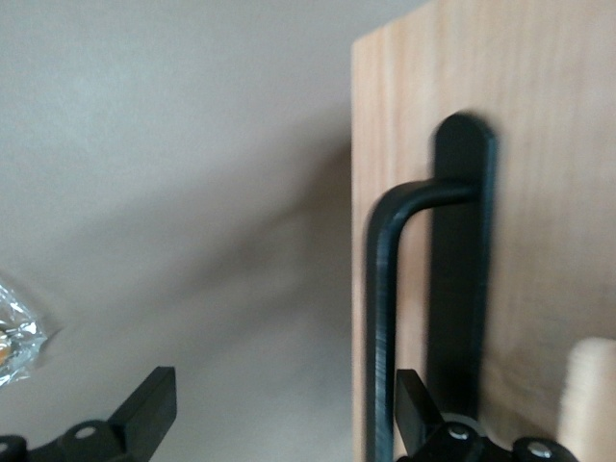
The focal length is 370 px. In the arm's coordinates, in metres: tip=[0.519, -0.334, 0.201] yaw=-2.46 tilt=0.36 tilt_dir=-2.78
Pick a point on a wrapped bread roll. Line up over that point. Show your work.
Wrapped bread roll: pixel (14, 336)
Where the gripper would land: (224, 239)
Offset right in the picture ≈ -0.169 m
Offset up in the picture ≈ -0.059 m
Picture right, in the arm's axes = (cos(yaw), sin(yaw)) = (cos(-2.46), sin(-2.46)) = (-0.777, -0.630)
Picture up, in the arm's axes = (-sin(yaw), cos(yaw)) = (0.630, -0.777)
Move = offset right · picture right + offset up · picture up = -0.169 · (-0.777, -0.630) + (-0.059) · (0.630, -0.777) = (0.094, 0.152) m
New position = tip + move = (0.519, -0.334) + (0.094, 0.152) = (0.613, -0.182) m
Distance to move = √(0.094² + 0.152²) = 0.179 m
Lined up already (within 0.02 m)? 0.179 ≥ 0.02, so no
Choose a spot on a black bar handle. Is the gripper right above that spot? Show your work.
Black bar handle: pixel (386, 319)
Where the gripper would land: (224, 239)
Offset right in the picture ≈ 0.028 m
Offset up in the picture ≈ 0.030 m (as if seen from straight overhead; perspective puts the point's pixel below the landing spot)
Picture right, in the arm's axes = (cos(yaw), sin(yaw)) = (cos(-2.46), sin(-2.46)) = (-0.777, -0.630)
Picture up, in the arm's axes = (-sin(yaw), cos(yaw)) = (0.630, -0.777)
Move = offset right · picture right + offset up · picture up = 0.028 · (-0.777, -0.630) + 0.030 · (0.630, -0.777) = (-0.003, -0.041) m
New position = tip + move = (0.519, -0.334) + (-0.003, -0.041) = (0.516, -0.375) m
Distance to move = √((-0.003)² + (-0.041)²) = 0.041 m
Lined up (within 0.02 m)? 0.041 ≥ 0.02, so no
